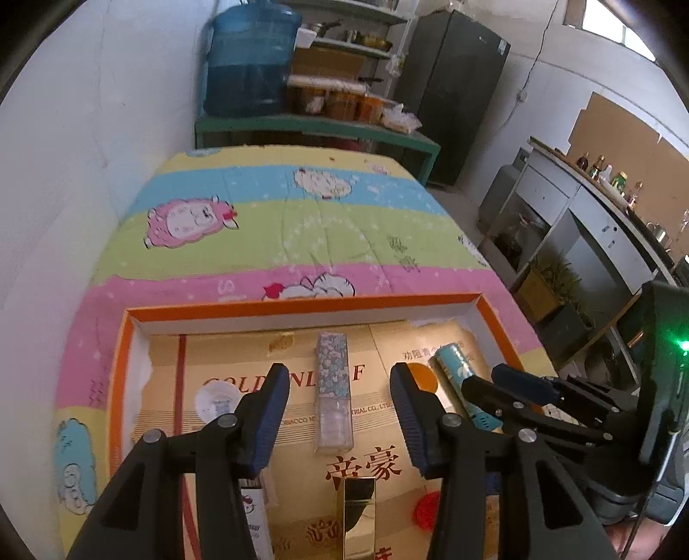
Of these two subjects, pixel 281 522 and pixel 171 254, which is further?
pixel 171 254

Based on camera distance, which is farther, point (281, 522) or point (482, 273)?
point (482, 273)

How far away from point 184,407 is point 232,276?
0.12 meters

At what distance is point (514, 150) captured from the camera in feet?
4.67

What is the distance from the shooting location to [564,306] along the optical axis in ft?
2.90

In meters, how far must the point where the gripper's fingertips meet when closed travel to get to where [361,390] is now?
0.05

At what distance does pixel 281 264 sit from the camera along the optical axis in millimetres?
243

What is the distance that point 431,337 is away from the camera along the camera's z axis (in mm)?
219

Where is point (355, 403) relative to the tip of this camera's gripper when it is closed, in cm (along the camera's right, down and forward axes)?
(1.0, 3.4, 3.7)

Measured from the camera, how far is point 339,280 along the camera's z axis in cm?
24.5

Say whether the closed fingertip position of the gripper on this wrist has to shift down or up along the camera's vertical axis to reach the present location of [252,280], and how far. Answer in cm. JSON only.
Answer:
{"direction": "up", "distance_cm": 5.2}

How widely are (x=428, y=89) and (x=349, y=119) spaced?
110.7cm

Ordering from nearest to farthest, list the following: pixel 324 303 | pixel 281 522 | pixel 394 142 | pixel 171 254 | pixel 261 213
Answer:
pixel 281 522 < pixel 324 303 < pixel 171 254 < pixel 261 213 < pixel 394 142

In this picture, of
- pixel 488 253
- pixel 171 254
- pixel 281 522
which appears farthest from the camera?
pixel 488 253

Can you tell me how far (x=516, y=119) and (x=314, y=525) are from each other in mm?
2328

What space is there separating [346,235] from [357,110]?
0.71m

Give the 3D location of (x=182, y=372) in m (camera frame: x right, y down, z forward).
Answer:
(-0.109, 0.049, 0.153)

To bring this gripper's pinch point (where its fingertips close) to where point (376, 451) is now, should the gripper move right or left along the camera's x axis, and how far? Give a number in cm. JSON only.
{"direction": "right", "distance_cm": 2.2}

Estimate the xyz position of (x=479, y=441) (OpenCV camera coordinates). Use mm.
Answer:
(41, 42, 63)

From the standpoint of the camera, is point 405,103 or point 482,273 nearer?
point 482,273

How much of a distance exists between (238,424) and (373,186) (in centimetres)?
41.3

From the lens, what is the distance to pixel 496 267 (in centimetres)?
128.5

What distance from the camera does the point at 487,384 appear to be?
145 millimetres

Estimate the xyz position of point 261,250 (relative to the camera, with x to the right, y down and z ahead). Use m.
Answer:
(-0.079, -0.050, 0.251)

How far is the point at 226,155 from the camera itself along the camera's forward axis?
0.41 metres

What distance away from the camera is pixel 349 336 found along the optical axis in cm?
20.4

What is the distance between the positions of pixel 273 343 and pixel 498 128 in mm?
2284
